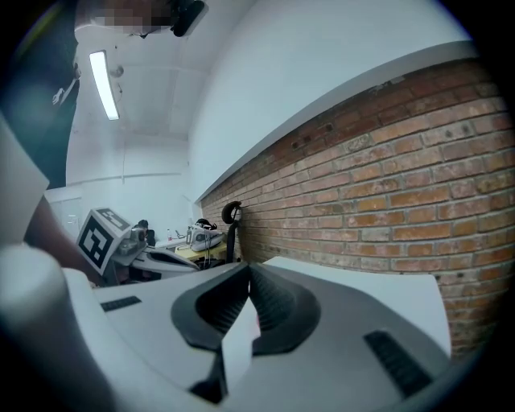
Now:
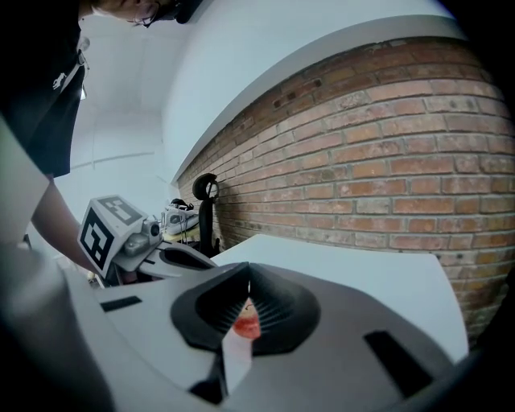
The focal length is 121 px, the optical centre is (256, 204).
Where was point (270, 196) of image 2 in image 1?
[289, 224]
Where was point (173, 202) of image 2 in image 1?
[198, 221]
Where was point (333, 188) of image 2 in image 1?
[342, 220]
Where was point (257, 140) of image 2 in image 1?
[278, 175]
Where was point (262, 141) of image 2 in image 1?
[282, 176]
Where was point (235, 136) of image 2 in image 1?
[258, 169]
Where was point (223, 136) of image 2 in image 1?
[247, 168]
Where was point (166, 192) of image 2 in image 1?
[189, 210]
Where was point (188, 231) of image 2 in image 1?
[211, 249]
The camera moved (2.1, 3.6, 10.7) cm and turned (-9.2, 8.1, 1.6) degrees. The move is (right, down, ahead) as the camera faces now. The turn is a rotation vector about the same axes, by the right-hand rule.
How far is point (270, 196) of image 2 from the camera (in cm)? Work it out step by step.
Same point in image 1: (289, 224)
Lens distortion: small
With the camera's turn undone = (289, 224) rotated by (9.2, -8.1, -1.6) degrees = (271, 203)
Shift in y = 203 − 196 = 7 px, too small to triangulate
Depth by eye ≈ 58.2 cm
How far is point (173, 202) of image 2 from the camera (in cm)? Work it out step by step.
Same point in image 1: (198, 221)
Lens distortion: too large to triangulate
Depth by eye ≈ 107.7 cm
